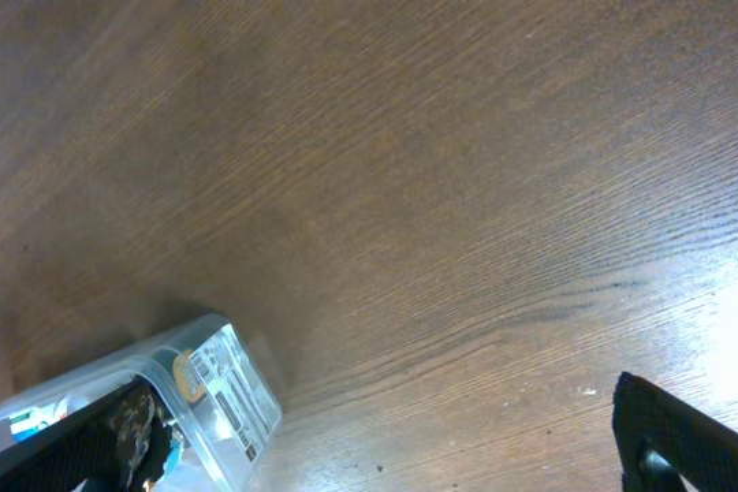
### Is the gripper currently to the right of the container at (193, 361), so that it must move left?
Yes.

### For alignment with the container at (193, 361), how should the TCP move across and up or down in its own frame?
Left by 0.115m, then down by 0.120m.

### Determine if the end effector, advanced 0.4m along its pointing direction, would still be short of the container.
No.

